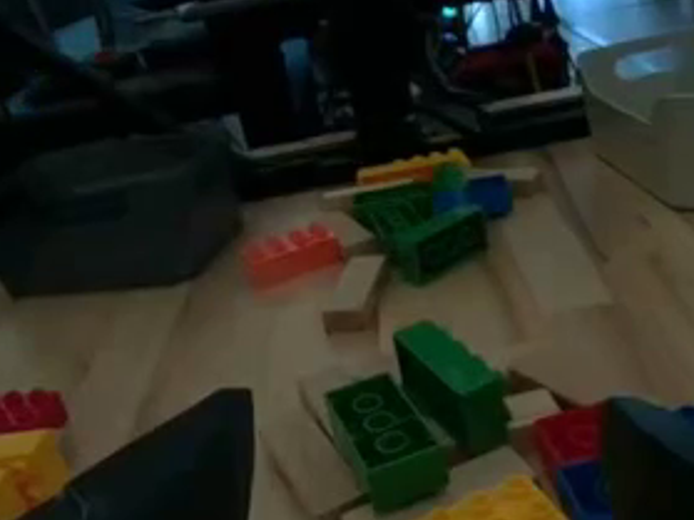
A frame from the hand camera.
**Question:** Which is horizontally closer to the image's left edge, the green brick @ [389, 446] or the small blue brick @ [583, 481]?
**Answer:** The green brick

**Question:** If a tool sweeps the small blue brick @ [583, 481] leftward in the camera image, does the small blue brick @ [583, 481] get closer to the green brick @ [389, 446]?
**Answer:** Yes

